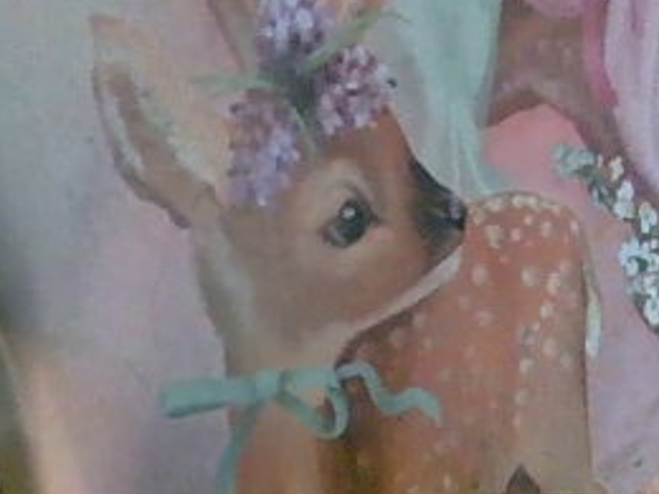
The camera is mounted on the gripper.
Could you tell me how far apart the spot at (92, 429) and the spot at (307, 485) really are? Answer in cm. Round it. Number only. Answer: 2
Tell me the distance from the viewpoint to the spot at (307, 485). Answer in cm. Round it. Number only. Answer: 8
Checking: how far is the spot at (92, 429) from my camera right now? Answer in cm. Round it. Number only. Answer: 7
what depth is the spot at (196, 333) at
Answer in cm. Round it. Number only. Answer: 7
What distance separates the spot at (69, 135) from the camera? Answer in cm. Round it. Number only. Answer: 7
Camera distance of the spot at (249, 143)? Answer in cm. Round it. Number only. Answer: 7
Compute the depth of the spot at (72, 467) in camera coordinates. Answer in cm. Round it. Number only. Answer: 7
